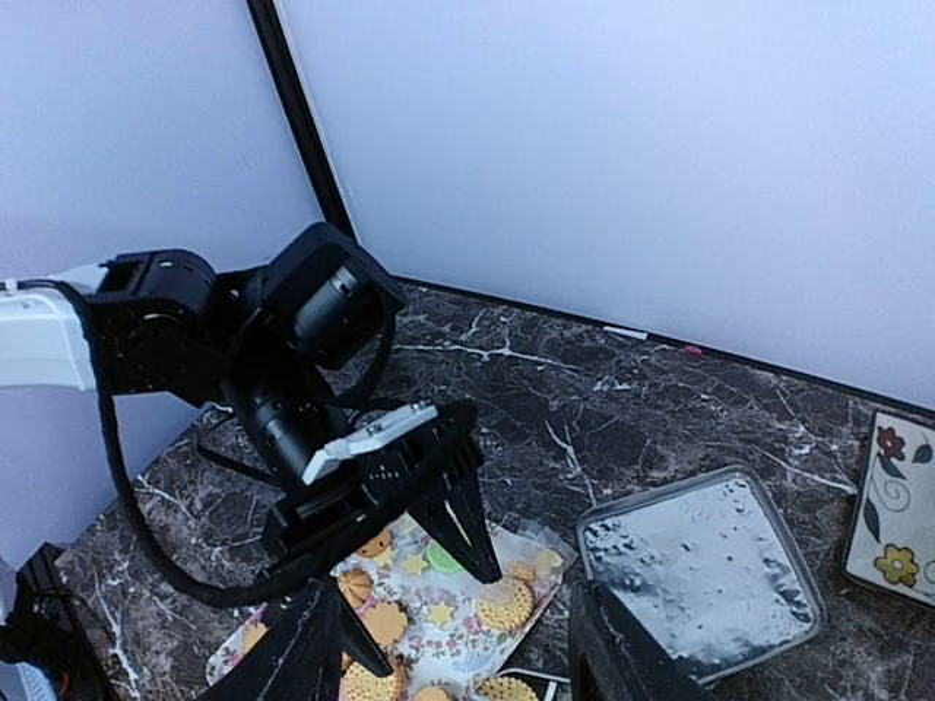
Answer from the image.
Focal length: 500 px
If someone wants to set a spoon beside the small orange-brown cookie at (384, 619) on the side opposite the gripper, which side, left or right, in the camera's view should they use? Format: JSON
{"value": "left"}

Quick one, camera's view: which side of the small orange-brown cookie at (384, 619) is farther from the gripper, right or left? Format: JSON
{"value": "left"}

